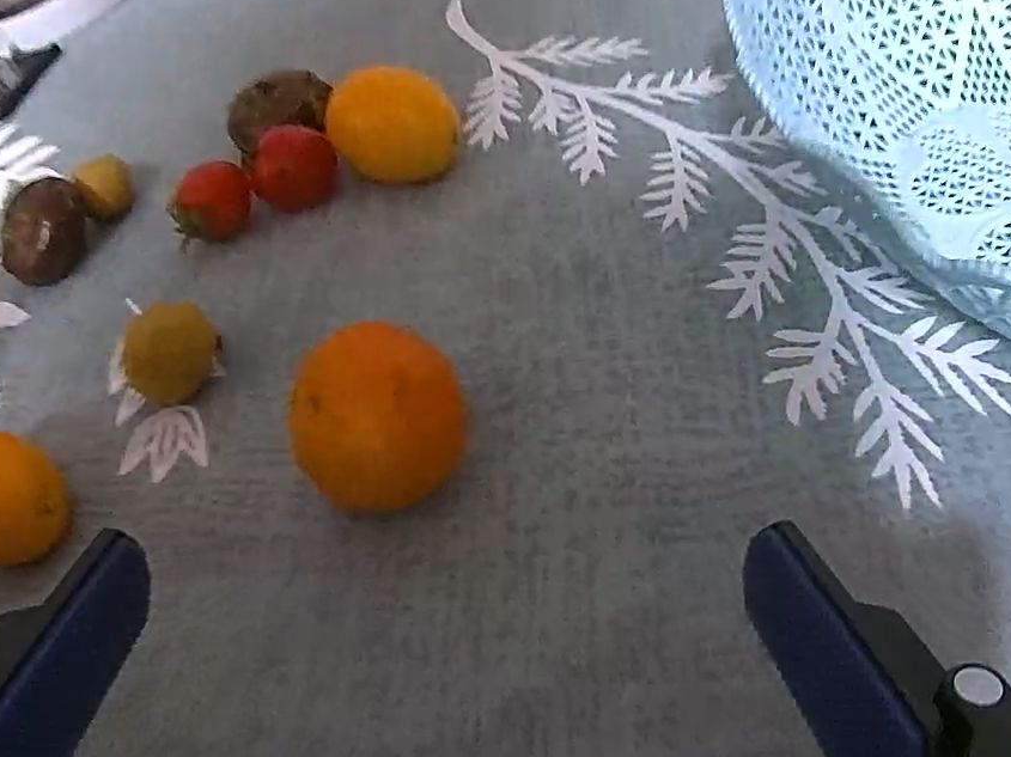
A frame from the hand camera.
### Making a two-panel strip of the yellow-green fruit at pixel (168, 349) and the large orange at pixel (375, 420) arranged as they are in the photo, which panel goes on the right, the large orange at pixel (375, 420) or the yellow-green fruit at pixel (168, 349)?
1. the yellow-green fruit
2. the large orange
2. the large orange

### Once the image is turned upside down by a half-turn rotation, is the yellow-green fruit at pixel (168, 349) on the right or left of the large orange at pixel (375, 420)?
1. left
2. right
2. right

